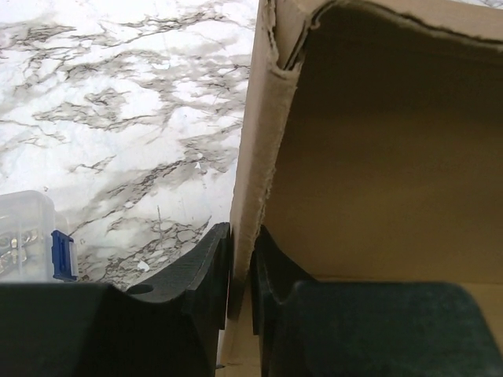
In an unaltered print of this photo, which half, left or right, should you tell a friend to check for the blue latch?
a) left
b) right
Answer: a)
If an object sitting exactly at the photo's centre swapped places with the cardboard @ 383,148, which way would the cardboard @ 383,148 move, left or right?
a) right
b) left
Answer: b)
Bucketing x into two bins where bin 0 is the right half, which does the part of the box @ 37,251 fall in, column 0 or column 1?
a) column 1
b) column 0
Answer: a)
